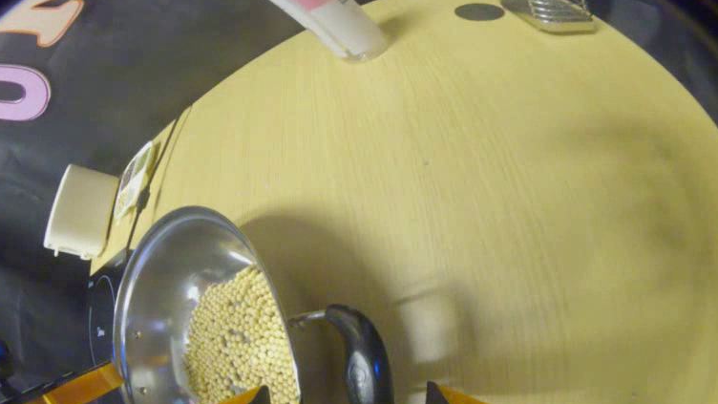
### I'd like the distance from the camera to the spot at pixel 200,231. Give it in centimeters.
23.8 centimeters

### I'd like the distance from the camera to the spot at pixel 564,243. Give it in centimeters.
15.1 centimeters

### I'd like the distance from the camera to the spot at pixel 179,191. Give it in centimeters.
39.0 centimeters

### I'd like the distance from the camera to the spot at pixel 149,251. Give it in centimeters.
24.9 centimeters

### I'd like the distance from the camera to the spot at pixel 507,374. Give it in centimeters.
13.5 centimeters

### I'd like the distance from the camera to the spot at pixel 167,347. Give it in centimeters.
25.5 centimeters

